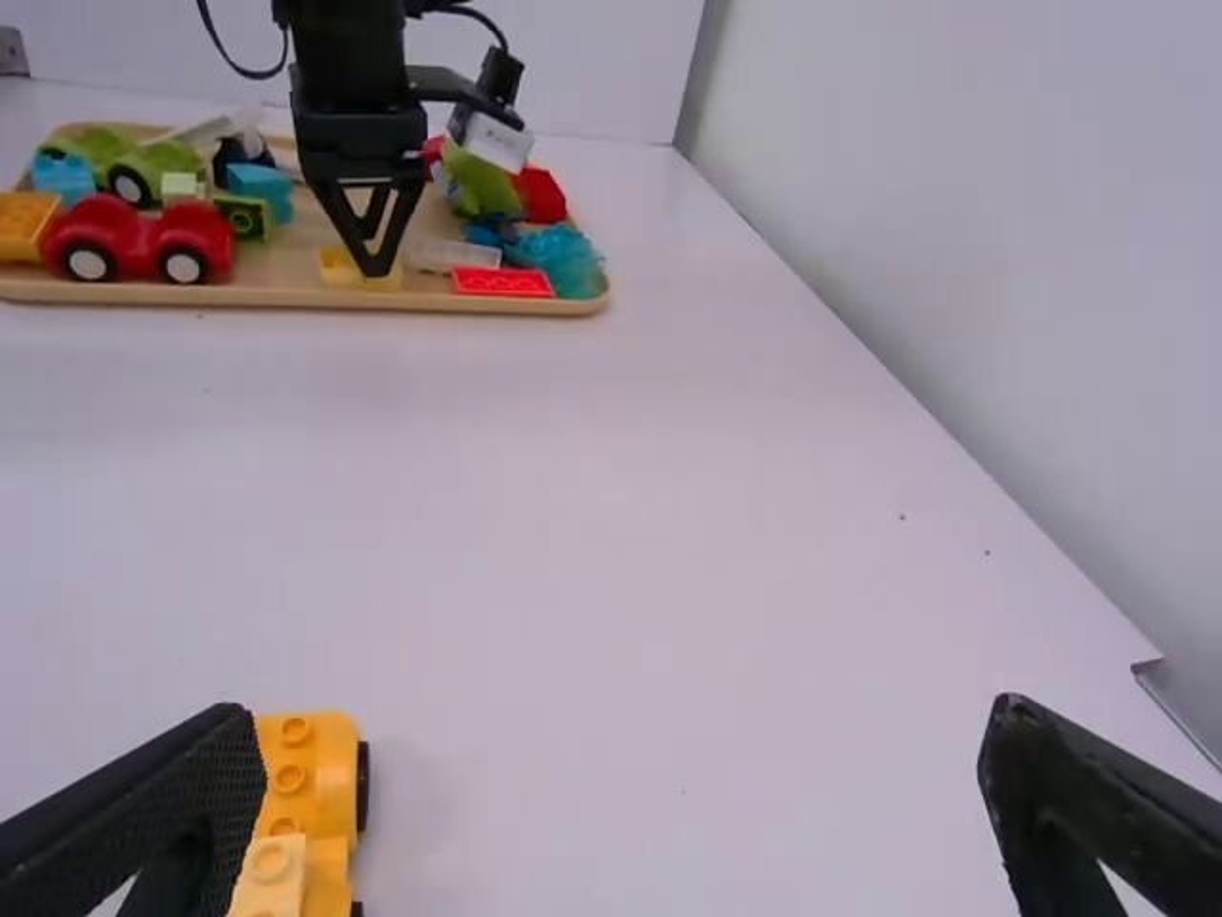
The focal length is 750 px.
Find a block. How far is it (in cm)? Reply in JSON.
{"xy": [472, 281], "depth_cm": 49.8}
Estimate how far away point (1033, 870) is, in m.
0.083
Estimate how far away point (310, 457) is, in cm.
36.0
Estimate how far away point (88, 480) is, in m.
0.323
